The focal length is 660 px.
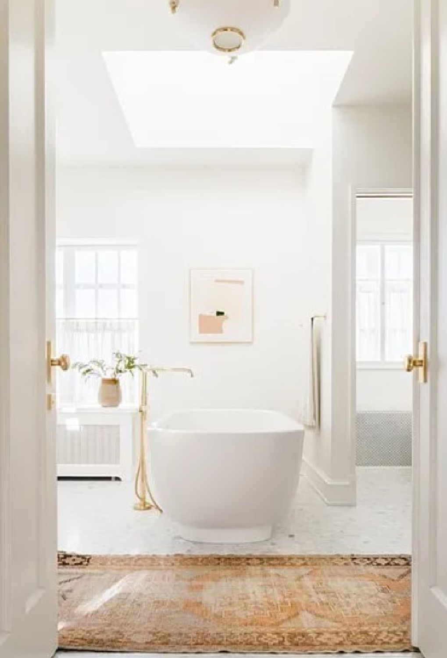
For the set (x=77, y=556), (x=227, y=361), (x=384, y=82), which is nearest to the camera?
(x=77, y=556)

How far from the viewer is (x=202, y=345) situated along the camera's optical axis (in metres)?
5.64

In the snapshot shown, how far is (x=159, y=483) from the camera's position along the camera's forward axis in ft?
11.8

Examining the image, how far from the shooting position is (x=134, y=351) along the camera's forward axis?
19.0 ft

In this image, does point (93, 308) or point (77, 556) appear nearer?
point (77, 556)

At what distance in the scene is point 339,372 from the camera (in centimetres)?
441

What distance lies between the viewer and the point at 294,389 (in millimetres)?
5656

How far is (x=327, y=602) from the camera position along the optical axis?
267cm

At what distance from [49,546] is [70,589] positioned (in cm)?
84

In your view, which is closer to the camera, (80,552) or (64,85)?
(80,552)

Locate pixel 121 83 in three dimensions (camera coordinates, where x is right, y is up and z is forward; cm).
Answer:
(-68, 164, 439)

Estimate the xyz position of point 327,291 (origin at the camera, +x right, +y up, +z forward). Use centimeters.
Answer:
(73, 26, 460)

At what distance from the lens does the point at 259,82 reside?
4965 millimetres

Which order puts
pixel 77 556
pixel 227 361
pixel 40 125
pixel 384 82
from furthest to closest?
pixel 227 361 > pixel 384 82 > pixel 77 556 > pixel 40 125

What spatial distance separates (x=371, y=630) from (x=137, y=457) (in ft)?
10.6

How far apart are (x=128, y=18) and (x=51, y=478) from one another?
7.39 feet

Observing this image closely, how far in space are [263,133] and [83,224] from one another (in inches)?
67.2

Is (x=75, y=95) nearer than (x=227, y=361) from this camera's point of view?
Yes

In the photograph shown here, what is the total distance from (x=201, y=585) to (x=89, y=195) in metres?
3.73

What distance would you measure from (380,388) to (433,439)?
4914mm

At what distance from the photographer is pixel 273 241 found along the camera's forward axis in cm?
567

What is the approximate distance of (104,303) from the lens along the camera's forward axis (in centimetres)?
592

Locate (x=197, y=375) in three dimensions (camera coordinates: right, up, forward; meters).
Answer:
(-0.23, -0.40, 5.63)
